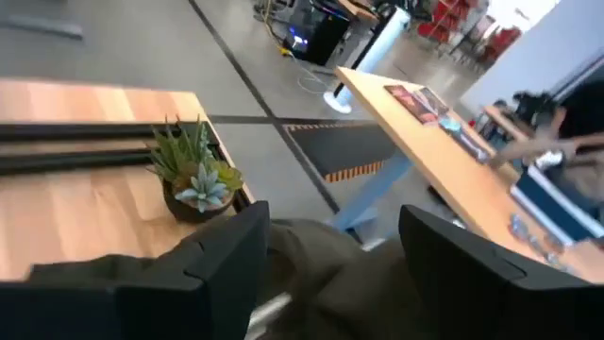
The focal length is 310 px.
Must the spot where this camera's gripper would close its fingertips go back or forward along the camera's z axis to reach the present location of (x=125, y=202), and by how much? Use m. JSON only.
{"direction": "forward", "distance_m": 0.308}

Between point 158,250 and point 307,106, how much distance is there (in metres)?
1.996

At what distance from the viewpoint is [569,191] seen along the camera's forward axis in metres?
0.918

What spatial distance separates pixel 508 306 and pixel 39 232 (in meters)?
0.446

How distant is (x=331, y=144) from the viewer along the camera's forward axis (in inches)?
82.26

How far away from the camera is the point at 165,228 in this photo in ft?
1.388

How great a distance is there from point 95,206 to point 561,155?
125.1 cm

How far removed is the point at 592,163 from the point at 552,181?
107mm

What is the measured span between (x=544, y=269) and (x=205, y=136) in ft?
1.356

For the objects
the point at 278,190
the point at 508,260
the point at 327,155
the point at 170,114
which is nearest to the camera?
the point at 508,260

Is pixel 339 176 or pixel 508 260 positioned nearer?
pixel 508 260

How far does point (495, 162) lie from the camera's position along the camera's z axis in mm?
1128

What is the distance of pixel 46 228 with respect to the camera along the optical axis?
0.352m

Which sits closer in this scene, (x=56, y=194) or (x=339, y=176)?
(x=56, y=194)

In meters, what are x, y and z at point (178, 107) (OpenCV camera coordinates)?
(-0.239, -0.125, 0.599)

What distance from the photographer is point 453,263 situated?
0.242ft

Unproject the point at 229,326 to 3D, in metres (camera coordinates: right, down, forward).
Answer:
(-0.017, 0.038, 0.074)

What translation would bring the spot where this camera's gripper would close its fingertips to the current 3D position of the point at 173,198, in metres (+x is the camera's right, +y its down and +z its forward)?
(-0.181, 0.019, 0.299)

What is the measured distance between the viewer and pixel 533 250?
32.54 inches

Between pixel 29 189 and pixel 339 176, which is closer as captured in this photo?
pixel 29 189

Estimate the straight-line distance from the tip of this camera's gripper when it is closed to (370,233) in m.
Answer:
1.564

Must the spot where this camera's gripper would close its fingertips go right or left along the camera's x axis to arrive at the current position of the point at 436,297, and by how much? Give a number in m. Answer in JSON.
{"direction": "right", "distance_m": 0.026}

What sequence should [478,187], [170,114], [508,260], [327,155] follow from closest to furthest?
1. [508,260]
2. [170,114]
3. [478,187]
4. [327,155]

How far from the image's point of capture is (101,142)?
45.7 centimetres

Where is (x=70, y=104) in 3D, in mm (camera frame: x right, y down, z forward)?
(-364, -105, 479)

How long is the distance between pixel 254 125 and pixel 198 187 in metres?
1.461

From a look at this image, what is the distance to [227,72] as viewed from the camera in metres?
2.086
